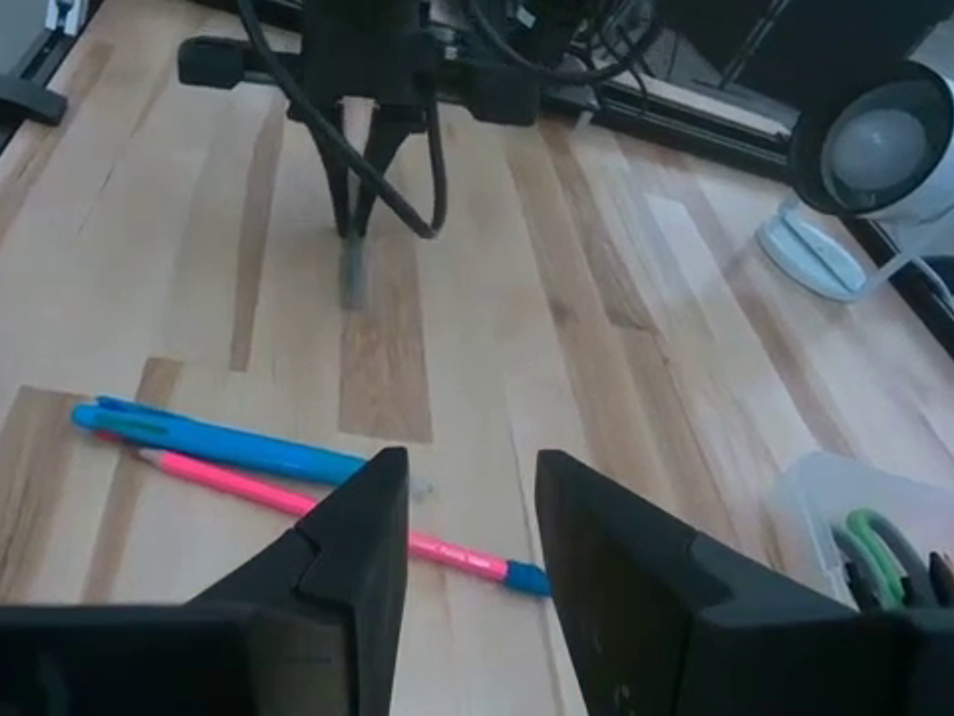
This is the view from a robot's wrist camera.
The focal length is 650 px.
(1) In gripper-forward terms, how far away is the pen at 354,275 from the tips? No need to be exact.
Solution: approximately 26 cm
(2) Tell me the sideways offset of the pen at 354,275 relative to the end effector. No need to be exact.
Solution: left: 4 cm
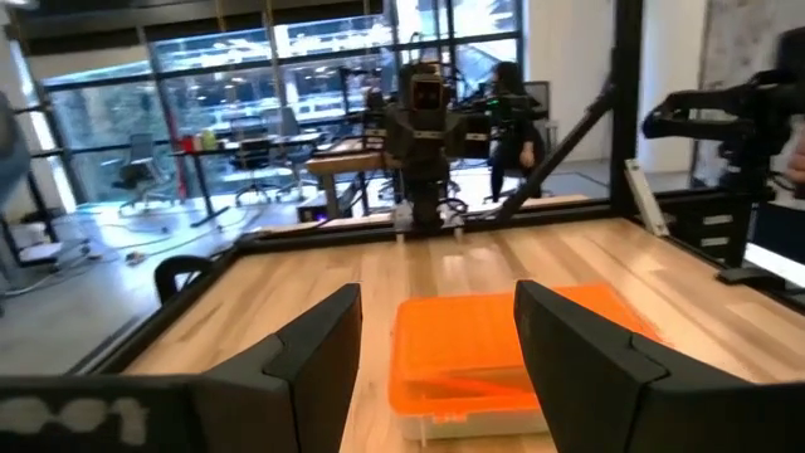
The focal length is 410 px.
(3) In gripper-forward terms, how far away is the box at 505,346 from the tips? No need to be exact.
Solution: approximately 17 cm
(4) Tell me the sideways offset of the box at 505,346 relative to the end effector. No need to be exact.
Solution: right: 7 cm
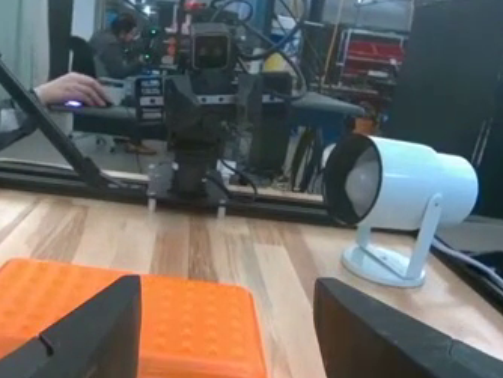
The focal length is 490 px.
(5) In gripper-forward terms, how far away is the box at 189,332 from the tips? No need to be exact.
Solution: approximately 18 cm
